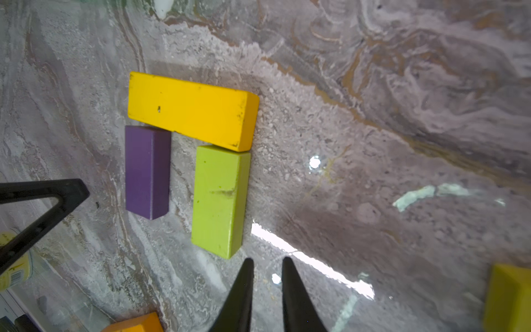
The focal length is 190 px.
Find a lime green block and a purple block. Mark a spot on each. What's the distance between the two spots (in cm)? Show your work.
Lime green block: pixel (219, 201), depth ≈ 10.9 cm
Purple block: pixel (147, 172), depth ≈ 13.0 cm
Offset across the image ≈ 5.7 cm
Depth offset = 13.0 - 10.9 = 2.1 cm
Distance = √(offset across the image² + depth offset²) = √(5.7² + 2.1²) = 6.1 cm
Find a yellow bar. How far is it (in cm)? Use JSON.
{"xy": [192, 110], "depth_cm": 10.9}
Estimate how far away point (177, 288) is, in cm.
15.4
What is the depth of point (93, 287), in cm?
20.6
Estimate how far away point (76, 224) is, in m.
0.204
